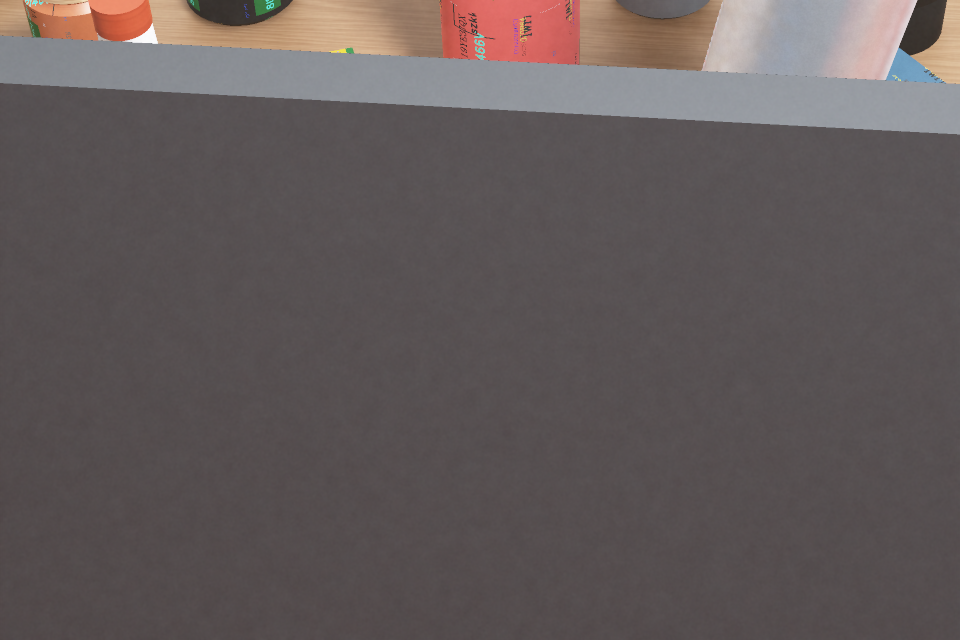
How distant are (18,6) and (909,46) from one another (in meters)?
0.625

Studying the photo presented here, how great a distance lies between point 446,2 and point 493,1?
0.131 ft

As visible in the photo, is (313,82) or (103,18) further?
(103,18)

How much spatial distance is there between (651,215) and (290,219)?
0.334ft

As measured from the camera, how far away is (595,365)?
0.551 meters

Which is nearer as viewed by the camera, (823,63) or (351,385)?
(351,385)

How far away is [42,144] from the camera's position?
513 mm

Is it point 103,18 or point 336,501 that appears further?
point 103,18

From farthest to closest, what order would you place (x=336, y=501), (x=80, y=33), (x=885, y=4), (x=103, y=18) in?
(x=80, y=33)
(x=103, y=18)
(x=885, y=4)
(x=336, y=501)

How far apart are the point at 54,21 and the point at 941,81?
21.93 inches

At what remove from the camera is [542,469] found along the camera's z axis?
1.937 feet

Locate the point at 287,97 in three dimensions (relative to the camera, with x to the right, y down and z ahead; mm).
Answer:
(-51, -59, 490)

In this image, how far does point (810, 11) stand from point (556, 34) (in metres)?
0.382

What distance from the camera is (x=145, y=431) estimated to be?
1.976ft

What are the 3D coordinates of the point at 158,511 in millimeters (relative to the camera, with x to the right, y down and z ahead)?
(-110, 65, 634)

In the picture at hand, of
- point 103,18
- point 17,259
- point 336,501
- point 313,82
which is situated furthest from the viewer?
point 103,18

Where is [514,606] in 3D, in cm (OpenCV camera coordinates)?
(1.2, 10.0, 64.8)

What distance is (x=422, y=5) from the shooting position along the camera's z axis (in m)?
1.309

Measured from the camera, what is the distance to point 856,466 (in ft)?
1.868

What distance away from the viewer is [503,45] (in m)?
1.134

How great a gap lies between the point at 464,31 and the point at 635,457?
60.3 cm

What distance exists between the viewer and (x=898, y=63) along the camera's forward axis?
47.25 inches

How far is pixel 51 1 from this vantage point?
111.5cm
